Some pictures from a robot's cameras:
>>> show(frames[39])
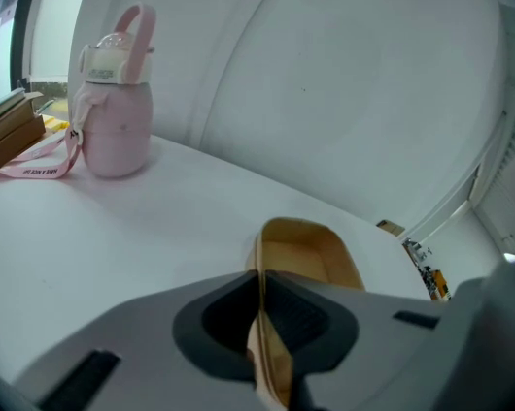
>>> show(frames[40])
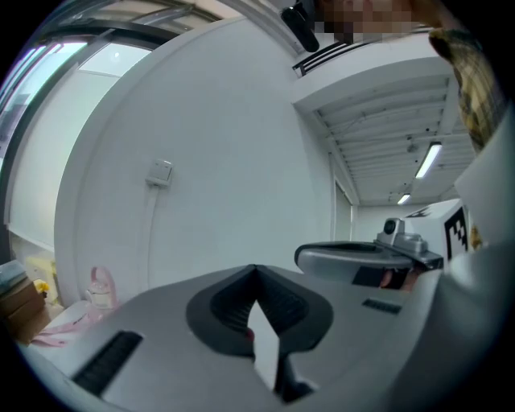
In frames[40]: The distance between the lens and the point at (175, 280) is 14.5 inches.
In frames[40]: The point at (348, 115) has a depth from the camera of 47.2 inches.
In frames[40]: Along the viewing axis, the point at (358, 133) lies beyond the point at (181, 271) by 40.6 inches.
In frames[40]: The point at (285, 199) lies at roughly 33.2 inches from the camera.
